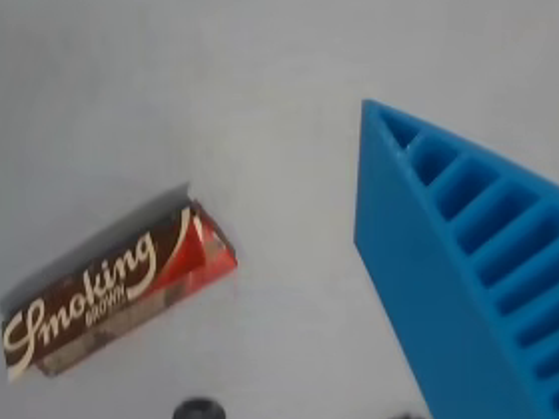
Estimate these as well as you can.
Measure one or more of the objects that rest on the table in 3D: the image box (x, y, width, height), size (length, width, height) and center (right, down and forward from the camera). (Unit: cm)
brown rolling paper pack: [2, 198, 236, 183]; [7.8, 2.2, 2.5]; [-5.2, 2.6, 37.2] cm

